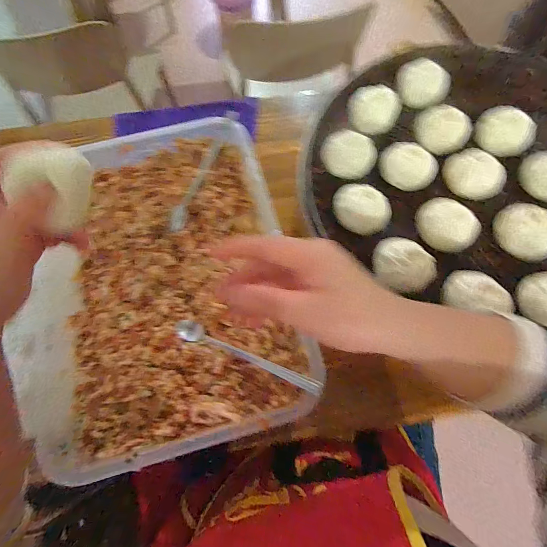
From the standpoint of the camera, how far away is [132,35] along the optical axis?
1.731 metres

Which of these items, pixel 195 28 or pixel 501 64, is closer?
pixel 501 64

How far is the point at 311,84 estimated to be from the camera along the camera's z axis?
0.859 meters

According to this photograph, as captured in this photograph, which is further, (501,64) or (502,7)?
(502,7)

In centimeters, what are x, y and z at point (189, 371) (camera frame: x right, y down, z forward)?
(-9.2, 10.6, 34.4)

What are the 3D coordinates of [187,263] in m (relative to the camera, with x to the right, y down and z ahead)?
(-0.117, -0.014, 0.413)

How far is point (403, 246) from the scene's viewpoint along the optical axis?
14.50 inches

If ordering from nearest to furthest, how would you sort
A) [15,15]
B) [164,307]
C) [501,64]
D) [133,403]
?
1. [133,403]
2. [164,307]
3. [501,64]
4. [15,15]

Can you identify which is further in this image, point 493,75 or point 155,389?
point 493,75

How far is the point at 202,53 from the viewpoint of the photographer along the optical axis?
2.001 metres

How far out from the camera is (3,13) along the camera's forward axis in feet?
3.424

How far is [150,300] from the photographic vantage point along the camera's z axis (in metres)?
0.392

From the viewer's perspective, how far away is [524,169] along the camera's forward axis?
1.456ft

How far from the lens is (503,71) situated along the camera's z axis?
1.733 feet

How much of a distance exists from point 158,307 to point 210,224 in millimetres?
126

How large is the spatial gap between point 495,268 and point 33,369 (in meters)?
0.551

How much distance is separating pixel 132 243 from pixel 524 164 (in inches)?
22.26

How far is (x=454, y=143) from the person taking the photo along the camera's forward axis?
0.454 m

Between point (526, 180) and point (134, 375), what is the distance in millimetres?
577

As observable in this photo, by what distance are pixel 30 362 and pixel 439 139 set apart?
59.6 centimetres

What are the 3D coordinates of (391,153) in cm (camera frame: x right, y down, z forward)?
(16.9, -17.4, 43.5)

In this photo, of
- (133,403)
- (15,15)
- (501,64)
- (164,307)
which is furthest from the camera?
(15,15)

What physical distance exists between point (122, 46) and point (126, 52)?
4.8cm
